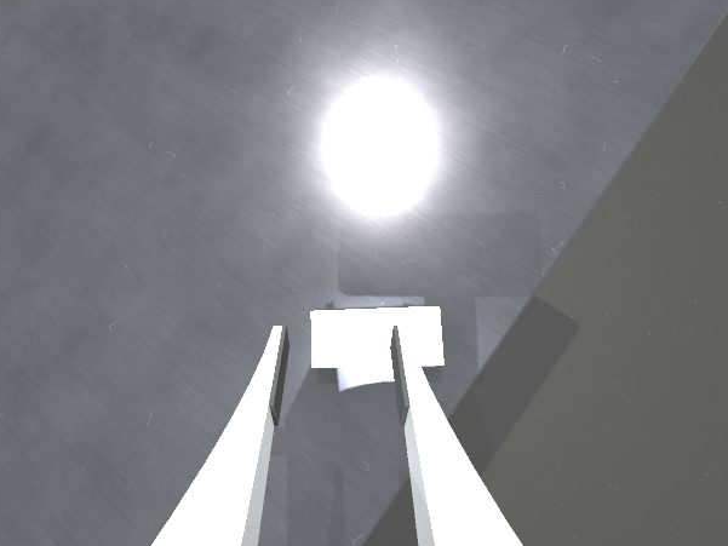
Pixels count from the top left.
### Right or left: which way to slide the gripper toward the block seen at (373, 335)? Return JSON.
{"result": "right"}

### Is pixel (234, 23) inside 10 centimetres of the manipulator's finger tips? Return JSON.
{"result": false}

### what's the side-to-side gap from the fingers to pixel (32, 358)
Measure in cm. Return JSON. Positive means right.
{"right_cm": -24.4}

